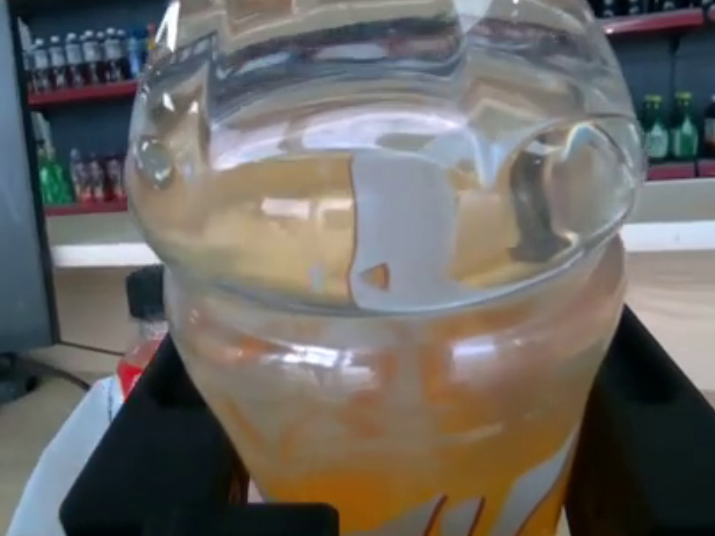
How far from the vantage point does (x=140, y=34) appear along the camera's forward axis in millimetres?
1831

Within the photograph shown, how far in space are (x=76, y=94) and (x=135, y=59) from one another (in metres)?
0.214

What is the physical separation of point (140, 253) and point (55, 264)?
0.083 m

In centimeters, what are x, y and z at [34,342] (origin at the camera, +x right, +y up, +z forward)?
(-26.4, -6.1, 47.7)

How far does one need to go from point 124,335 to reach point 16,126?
0.792 ft

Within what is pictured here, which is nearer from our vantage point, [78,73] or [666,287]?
[666,287]

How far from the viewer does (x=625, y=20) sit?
161.2cm

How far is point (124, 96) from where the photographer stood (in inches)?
74.56

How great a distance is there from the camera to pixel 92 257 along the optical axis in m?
0.474

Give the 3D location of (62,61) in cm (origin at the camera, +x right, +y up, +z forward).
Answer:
(-93.1, 65.5, 182.0)

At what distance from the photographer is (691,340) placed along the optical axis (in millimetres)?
491

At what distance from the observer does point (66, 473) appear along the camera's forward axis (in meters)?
0.300

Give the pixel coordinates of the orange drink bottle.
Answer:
[390,290]

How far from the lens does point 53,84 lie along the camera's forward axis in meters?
1.838

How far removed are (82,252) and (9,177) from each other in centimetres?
8.2

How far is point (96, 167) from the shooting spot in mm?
1851
